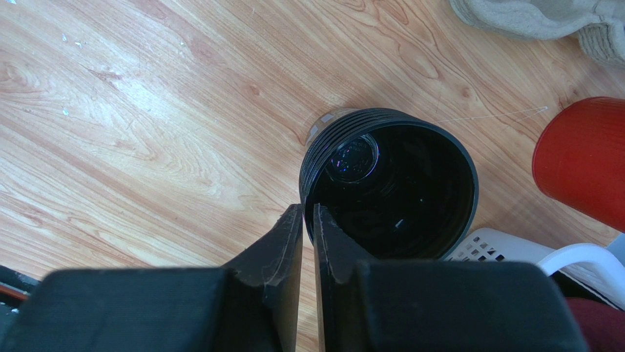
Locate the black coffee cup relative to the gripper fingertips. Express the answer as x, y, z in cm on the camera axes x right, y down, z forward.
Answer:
[5.5, -1.9, 6.8]
